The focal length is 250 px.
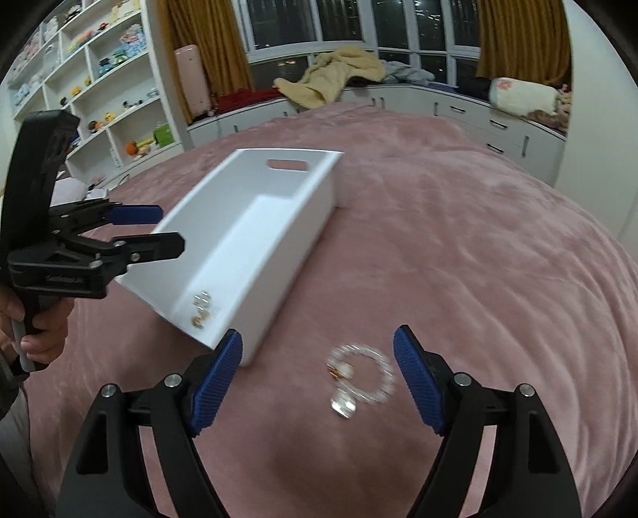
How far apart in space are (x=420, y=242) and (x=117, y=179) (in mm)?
1510

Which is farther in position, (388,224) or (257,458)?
(388,224)

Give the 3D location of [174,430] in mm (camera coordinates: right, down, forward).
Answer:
(-41, 47, 48)

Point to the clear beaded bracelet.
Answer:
[362,373]

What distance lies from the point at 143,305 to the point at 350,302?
0.317 meters

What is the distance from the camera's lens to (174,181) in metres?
0.700

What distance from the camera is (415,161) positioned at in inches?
18.09

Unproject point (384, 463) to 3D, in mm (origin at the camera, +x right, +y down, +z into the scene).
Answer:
(55, 167, 150)

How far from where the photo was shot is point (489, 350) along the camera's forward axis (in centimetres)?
19.8

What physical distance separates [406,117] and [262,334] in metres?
0.664

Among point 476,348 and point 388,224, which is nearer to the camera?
point 476,348

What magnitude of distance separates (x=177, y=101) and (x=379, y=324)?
168.1cm

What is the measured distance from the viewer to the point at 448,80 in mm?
1637

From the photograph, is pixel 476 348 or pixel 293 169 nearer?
pixel 476 348

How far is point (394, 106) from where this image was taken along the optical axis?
164.8 centimetres

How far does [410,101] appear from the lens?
164.5 cm

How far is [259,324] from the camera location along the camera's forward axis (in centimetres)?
24.4

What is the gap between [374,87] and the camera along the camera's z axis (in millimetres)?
1495

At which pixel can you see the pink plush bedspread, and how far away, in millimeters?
[458,255], 294 millimeters
